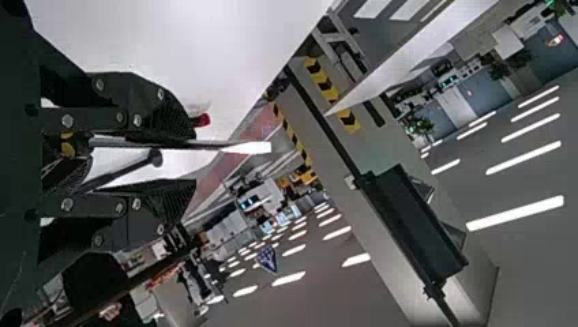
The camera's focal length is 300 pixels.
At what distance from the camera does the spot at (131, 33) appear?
1.1 ft.
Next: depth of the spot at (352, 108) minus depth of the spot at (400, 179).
2.9 ft.
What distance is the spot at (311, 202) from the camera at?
45.0 ft.
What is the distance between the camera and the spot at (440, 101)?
38.2 ft.
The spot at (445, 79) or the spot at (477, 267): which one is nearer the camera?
The spot at (477, 267).
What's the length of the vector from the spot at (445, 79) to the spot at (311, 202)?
24.1 ft.
